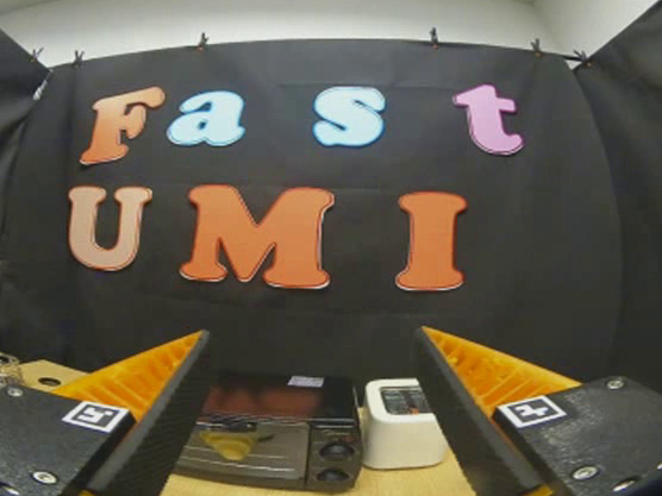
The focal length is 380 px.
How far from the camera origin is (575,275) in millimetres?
811

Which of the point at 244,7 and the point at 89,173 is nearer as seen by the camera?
the point at 89,173

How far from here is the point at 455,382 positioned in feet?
0.351

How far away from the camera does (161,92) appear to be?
0.915 meters

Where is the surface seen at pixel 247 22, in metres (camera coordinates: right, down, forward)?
(-0.414, -1.266, 1.545)

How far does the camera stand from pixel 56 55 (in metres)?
1.434

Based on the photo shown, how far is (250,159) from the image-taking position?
0.866m

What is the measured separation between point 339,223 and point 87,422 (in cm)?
78.2

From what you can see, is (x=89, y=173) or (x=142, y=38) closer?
(x=89, y=173)

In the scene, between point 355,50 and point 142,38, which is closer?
point 355,50

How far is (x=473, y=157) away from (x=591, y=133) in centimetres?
40.0

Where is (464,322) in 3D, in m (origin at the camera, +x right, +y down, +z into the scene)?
(0.298, 0.200, 0.811)

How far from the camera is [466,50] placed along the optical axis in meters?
0.893

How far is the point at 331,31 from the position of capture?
1.571 meters

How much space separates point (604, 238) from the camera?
0.811 metres

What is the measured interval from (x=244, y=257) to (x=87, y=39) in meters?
1.827

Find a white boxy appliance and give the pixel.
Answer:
[403,424]

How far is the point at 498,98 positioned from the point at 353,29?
1.109m
